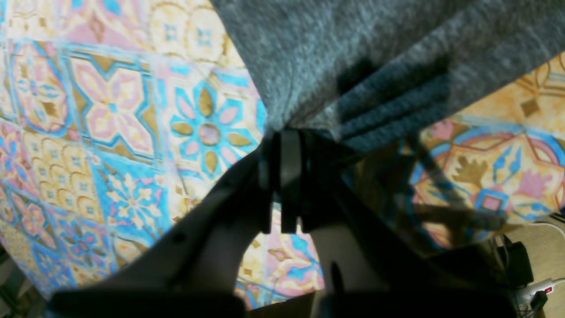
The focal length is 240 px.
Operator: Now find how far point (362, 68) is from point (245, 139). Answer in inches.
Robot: Approx. 3.5 in.
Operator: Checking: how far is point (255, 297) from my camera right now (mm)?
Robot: Approx. 224 mm.
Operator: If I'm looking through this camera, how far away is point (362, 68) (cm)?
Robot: Approx. 11.8 cm.
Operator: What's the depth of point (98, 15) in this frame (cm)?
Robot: Approx. 16.4 cm.
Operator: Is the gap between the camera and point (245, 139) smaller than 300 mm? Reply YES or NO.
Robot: YES.
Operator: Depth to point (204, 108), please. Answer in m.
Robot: Approx. 0.167 m.
